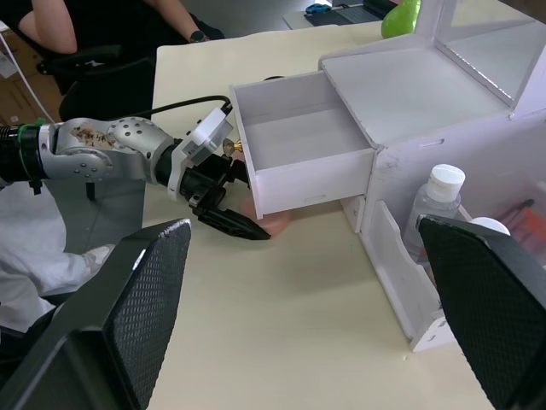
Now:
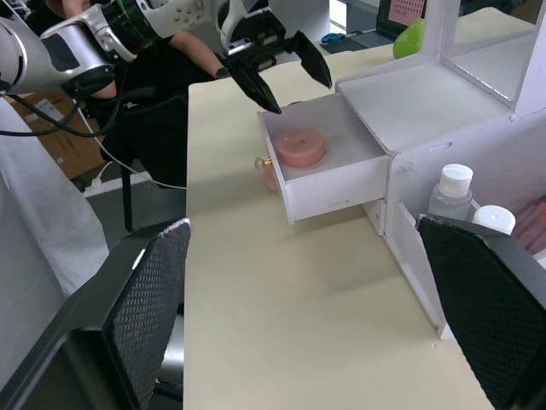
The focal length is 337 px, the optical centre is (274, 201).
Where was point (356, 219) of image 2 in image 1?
[330, 213]
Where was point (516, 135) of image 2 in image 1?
[512, 136]
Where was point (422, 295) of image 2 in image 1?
[397, 303]
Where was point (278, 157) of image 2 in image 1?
[249, 141]
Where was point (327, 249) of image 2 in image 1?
[297, 245]
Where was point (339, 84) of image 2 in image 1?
[323, 60]
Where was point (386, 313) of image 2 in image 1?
[356, 320]
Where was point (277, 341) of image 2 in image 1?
[237, 347]
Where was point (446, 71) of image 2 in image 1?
[440, 56]
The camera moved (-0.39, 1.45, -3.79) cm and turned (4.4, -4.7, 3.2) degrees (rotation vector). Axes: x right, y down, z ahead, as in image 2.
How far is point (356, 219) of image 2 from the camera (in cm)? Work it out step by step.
Same point in image 1: (330, 213)
Lens distortion: small
Corrected for the turn = (330, 213) rotated by (-4.4, 4.7, -3.2) degrees = (361, 235)
Shift in y = 235 − 219 = 16 px
Pixels from centre = 235 − 201 = 34 px
Depth = (focal length × move down − pixels from centre × move ahead) / shift = (337 × 1.45 − 34 × (-3.79)) / 16 = (488.65 − (-128.86)) / 16 = 617.51 / 16 = 38.6 cm
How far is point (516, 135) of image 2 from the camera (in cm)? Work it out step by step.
Same point in image 1: (512, 136)
Lens distortion: small
Corrected for the turn = (512, 136) rotated by (-4.4, 4.7, -3.2) degrees = (549, 145)
Shift in x = 549 − 516 = 33 px
Pixels from centre = 549 − 274 = 275 px
Depth = (focal length × move right − pixels from centre × move ahead) / shift = (337 × (-0.39) − 275 × (-3.79)) / 33 = (-131.43 − (-1042.25)) / 33 = 910.82 / 33 = 27.6 cm
